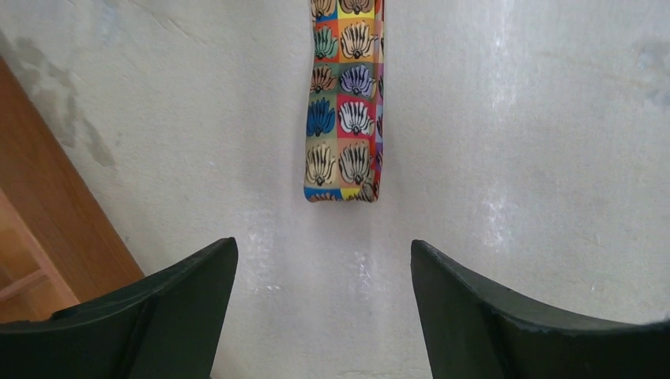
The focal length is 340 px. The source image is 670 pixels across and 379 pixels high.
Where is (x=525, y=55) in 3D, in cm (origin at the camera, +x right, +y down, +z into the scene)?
(10.1, -7.4, 18.4)

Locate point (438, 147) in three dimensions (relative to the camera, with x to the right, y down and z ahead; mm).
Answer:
(58, -25, 197)

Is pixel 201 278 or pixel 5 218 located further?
pixel 5 218

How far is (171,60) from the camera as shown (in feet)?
0.66

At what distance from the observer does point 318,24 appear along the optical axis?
0.18 meters

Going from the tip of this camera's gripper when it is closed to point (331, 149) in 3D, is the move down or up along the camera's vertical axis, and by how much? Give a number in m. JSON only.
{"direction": "up", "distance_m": 0.045}

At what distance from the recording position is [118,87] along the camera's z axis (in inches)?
8.15

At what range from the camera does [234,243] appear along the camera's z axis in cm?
14.5

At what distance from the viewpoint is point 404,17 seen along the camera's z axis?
18.6 centimetres

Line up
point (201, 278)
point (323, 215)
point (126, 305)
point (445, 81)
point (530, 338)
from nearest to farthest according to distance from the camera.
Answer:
point (530, 338), point (126, 305), point (201, 278), point (445, 81), point (323, 215)

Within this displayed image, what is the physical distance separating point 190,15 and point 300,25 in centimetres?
6.5

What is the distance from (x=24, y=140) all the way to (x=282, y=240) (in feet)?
0.53

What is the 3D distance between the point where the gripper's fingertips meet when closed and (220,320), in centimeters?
4.9

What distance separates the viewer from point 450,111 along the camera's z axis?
0.19 meters

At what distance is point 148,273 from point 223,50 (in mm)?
154

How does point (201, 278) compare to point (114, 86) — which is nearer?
point (201, 278)

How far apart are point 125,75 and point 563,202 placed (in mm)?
272

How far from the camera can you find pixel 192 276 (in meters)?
0.10

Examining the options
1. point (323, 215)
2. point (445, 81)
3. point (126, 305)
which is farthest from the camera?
point (323, 215)

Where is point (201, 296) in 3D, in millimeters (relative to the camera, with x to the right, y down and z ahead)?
(-44, 34, 109)

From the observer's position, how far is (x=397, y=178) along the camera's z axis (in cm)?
20.3

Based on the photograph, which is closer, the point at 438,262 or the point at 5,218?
the point at 438,262

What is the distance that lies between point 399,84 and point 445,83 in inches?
1.00

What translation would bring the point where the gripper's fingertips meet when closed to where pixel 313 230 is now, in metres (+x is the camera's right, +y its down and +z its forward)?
(-0.009, 0.000, 0.065)

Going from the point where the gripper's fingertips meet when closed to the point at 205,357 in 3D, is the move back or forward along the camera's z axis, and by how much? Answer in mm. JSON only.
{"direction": "back", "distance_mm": 35}

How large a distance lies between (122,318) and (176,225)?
0.534 feet

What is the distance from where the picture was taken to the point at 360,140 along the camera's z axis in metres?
0.17
